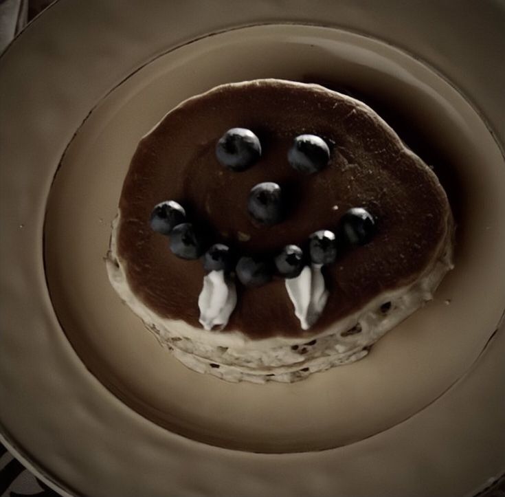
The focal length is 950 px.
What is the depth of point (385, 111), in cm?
34.9
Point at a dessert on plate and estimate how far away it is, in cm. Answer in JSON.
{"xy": [277, 230], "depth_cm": 31.5}
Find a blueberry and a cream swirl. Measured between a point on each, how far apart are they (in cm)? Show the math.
Blueberry: pixel (238, 149), depth ~ 30.8 cm
Cream swirl: pixel (308, 294), depth ~ 30.5 cm
Offset in the image plane ~ 5.2 cm
Depth offset = 30.8 - 30.5 = 0.3 cm
Straight-line distance = sqrt(offset in the image plane**2 + depth offset**2) = sqrt(5.2**2 + 0.3**2) = 5.2 cm
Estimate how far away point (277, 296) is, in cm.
31.4
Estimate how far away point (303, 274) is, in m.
0.31
